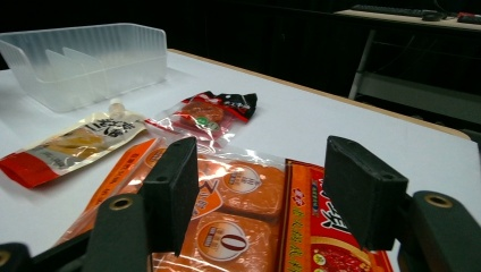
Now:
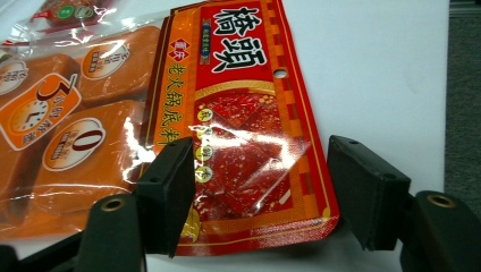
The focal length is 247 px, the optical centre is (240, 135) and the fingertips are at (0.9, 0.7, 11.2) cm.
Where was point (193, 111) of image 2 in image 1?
[310, 252]
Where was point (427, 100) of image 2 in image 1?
out of view
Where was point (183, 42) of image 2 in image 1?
[300, 191]
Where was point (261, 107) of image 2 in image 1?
[361, 271]
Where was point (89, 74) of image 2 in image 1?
[228, 184]
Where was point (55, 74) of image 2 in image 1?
[200, 171]
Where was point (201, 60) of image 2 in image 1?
[313, 212]
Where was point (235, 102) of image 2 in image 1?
[341, 259]
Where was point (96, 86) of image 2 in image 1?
[236, 198]
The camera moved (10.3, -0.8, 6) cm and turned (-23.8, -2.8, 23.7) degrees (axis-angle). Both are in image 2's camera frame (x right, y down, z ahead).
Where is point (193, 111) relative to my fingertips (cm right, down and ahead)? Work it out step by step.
Same point in image 1: (310, 252)
Lens distortion: small
With the camera's turn undone = (310, 252) rotated by (23.8, 2.8, -23.7) degrees = (336, 108)
Disparity in x = 336 - 193 = 143 px
Pixels from centre = 336 - 240 = 96 px
Depth = (focal length × move right - pixels from centre × move ahead) / disparity = (247 × 10.3 - 96 × 6) / 143 = (2544.1 - 576) / 143 = 1968.1 / 143 = 13.8 cm
Right of the camera = (x - centre x) × depth / focal length = (193 - 240) × 13.8 / 247 = -2.6 cm
Down from the camera = (y - centre y) × depth / focal length = (111 - 135) × 13.8 / 247 = -1.3 cm
Offset = (right, down, depth) - fingertips = (-2.6, -1.3, 13.8) - (0.9, 0.7, 11.2) = (-3.5, -2.0, 2.6) cm
Would the fingertips close on that exact spot? no
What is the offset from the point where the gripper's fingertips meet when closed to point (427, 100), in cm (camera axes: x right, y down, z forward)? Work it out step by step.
Same point in image 1: out of view, so can't triangulate
Estimated depth ≈ 12.0 cm
Right of the camera ≈ 9.2 cm
Down from the camera ≈ -1.8 cm
Offset = (right, down, depth) - fingertips = (9.2, -1.8, 12.0) - (0.9, 0.7, 11.2) = (8.3, -2.5, 0.8) cm
Would the fingertips close on that exact spot? no
